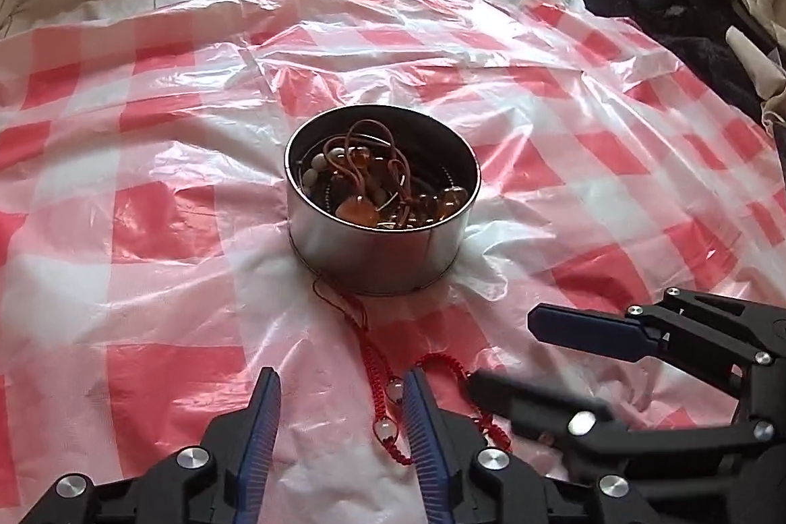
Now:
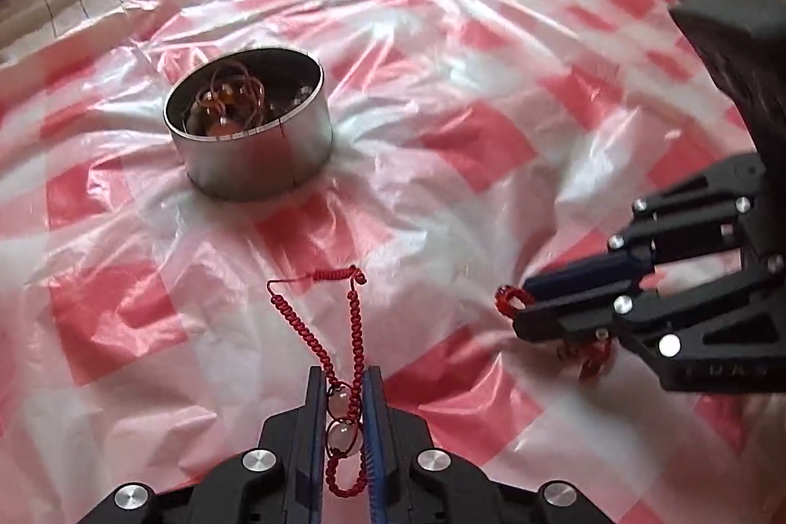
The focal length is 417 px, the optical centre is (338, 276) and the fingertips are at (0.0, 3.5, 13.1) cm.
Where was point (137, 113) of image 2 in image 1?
[241, 137]
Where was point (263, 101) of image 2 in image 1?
[406, 184]
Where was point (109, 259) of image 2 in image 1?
[188, 336]
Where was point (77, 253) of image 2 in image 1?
[148, 319]
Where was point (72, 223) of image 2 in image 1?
[142, 262]
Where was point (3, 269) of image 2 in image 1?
[48, 304]
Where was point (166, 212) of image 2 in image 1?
[261, 282]
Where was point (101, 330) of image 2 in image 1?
[169, 435]
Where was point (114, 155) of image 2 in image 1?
[205, 183]
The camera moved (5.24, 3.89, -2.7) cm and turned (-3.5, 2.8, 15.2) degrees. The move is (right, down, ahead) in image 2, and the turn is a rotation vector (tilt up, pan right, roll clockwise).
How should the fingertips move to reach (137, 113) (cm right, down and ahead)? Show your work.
Same point in image 1: (241, 137)
Lens distortion: too large to triangulate
Depth ≈ 26.3 cm
Right of the camera ≈ -14.7 cm
Down from the camera ≈ -11.9 cm
From the fingertips = (right, down, depth) - fingertips = (-14.7, -11.9, 26.3) - (0.0, 3.5, 13.1) = (-14.7, -15.4, 13.2) cm
Between the fingers? no
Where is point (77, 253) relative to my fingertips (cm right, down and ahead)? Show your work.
Same point in image 1: (148, 319)
Lens distortion: too large to triangulate
Depth ≈ 18.0 cm
Right of the camera ≈ -13.1 cm
Down from the camera ≈ -1.1 cm
From the fingertips = (right, down, depth) - fingertips = (-13.1, -1.1, 18.0) - (0.0, 3.5, 13.1) = (-13.1, -4.6, 4.9) cm
Between the fingers? no
